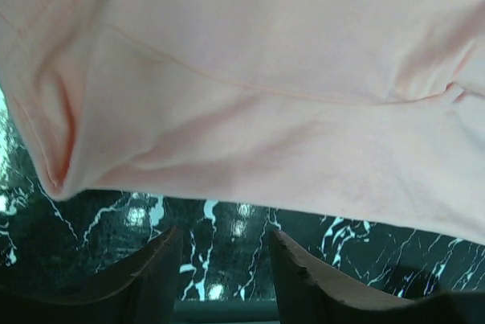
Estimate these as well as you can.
> Guess how far the light pink t-shirt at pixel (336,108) is from the lens. Round it.
The light pink t-shirt sits about 20 cm away.
> Are the gripper and the light pink t-shirt aligned to within 5.1 cm?
no
